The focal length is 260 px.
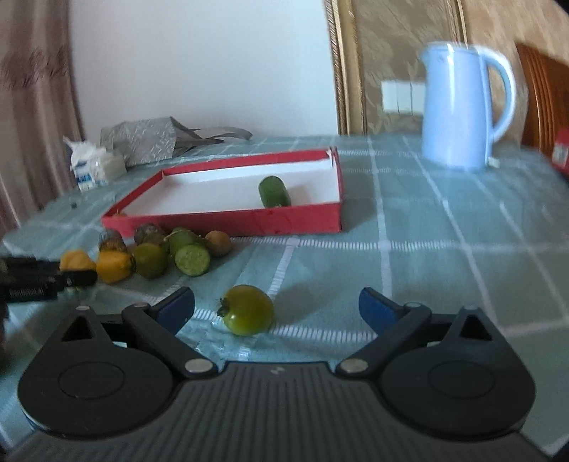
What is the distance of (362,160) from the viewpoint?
0.468 m

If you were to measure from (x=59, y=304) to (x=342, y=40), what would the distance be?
81.5cm

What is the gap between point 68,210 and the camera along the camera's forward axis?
477 mm

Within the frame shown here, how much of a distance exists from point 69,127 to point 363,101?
4.475ft

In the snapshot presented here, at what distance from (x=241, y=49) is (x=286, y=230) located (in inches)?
30.33

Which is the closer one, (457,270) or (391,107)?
(457,270)

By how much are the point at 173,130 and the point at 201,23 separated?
47.7 centimetres

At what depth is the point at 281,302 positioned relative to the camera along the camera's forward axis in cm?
19.8

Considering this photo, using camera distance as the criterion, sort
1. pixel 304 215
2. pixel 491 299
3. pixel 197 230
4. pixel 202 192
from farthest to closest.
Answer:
pixel 202 192, pixel 197 230, pixel 304 215, pixel 491 299

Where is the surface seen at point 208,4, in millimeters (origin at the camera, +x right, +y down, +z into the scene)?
(-239, -778, 671)

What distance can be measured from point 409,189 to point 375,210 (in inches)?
3.34

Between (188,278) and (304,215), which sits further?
(304,215)

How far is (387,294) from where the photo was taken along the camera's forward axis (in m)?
0.187

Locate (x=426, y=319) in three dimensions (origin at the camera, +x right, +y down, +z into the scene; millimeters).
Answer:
(50, 32, 74)

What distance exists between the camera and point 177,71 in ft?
2.721

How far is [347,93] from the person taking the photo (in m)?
0.657

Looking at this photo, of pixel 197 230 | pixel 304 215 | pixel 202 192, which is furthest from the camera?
pixel 202 192

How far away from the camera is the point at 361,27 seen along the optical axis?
1.811 ft

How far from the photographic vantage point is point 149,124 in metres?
0.629

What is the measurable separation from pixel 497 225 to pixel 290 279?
0.252 meters

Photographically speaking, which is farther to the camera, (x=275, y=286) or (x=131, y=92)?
(x=131, y=92)

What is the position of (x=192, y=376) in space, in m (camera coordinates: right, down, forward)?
(-0.020, 0.036, 0.053)

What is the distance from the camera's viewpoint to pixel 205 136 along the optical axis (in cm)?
74.9
